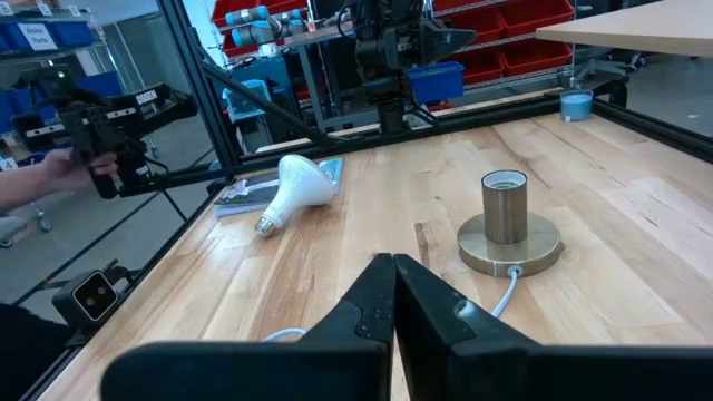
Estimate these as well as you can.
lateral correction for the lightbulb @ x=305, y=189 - Left
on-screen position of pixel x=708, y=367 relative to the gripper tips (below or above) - Below
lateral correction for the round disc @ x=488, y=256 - Right
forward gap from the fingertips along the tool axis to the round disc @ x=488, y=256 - 19.3 cm
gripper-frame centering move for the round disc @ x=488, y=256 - Right: 10.5 cm, then down: 10.4 cm
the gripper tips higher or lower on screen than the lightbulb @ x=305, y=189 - Lower
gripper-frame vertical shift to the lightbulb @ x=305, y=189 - Down: 10.0 cm
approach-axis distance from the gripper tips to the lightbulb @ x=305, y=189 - 37.1 cm
